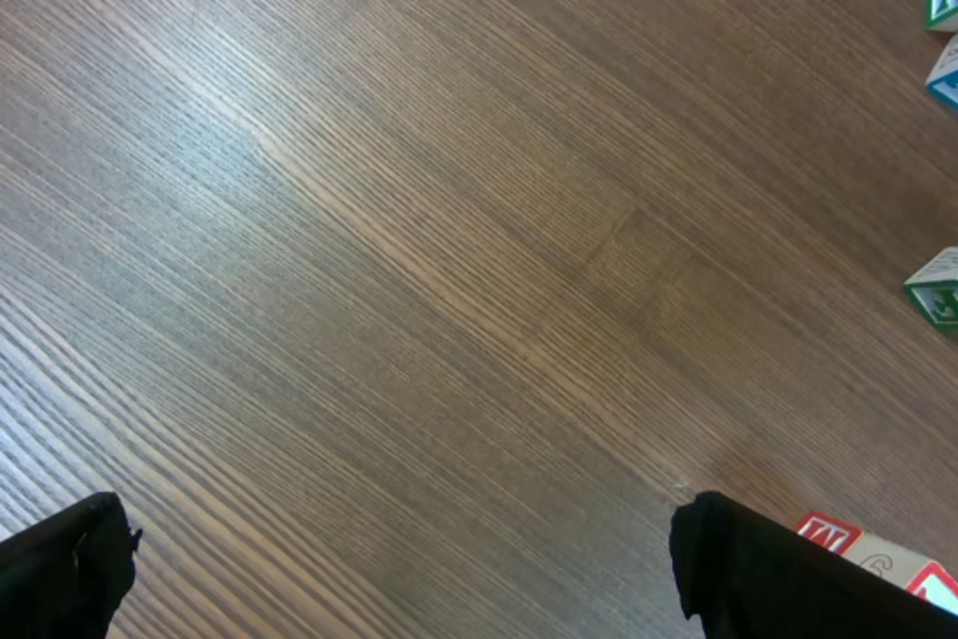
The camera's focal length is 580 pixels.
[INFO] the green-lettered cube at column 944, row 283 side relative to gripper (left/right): Right
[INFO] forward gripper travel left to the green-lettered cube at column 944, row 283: 0.180 m
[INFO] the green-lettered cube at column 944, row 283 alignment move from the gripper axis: Right: 0.252 m; down: 0.031 m
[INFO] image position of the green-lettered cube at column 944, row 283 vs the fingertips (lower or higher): Higher
